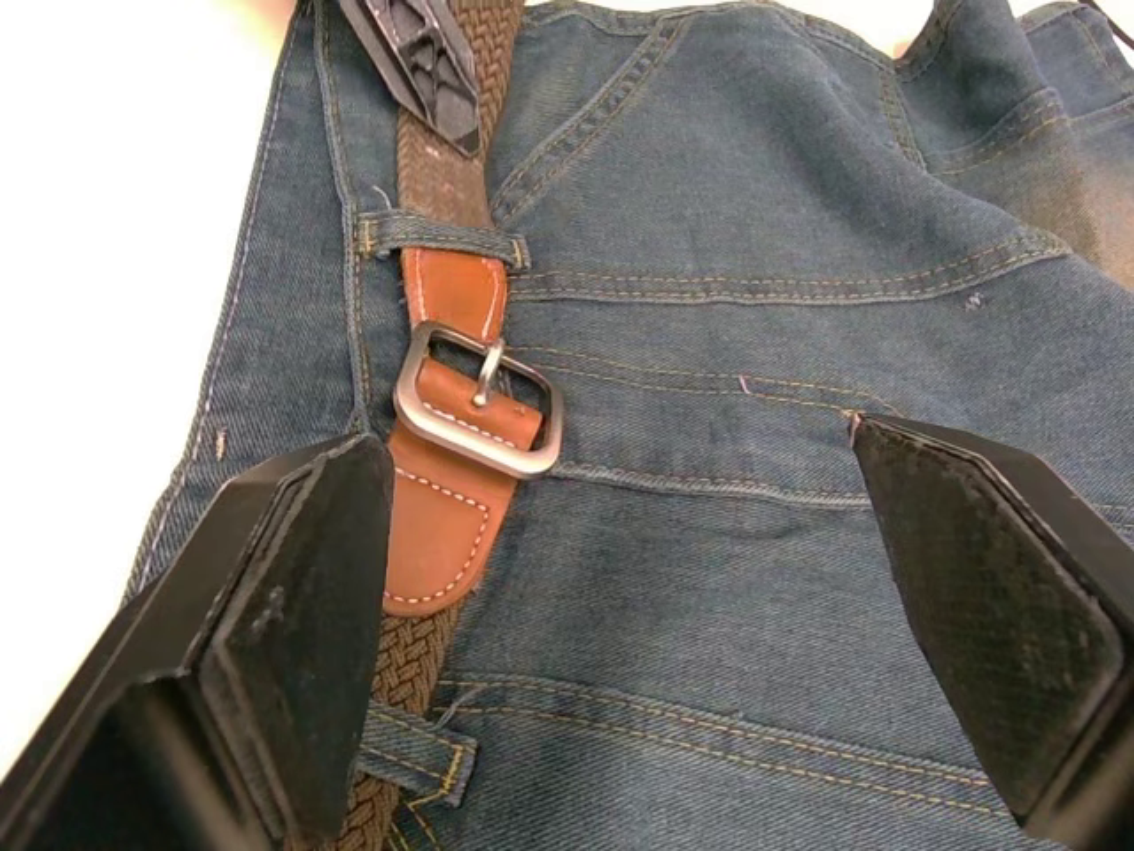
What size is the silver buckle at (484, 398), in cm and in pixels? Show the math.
True size ≈ 4.0 cm
Edges: (403, 365), (560, 430)
Apparent size = √((560 − 403)² + (430 − 365)²) = 170 px
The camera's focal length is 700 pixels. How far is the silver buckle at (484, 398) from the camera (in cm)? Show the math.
Distance = focal length × true size ÷ apparent size = 700 × 4.0 ÷ 170 = 16.5 cm
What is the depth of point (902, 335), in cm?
23.0
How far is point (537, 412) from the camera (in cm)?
17.3
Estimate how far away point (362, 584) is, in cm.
8.2
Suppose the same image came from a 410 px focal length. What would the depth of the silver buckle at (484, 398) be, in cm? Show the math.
Distance = focal length × true size ÷ apparent size = 410 × 4.0 ÷ 170 = 9.6 cm
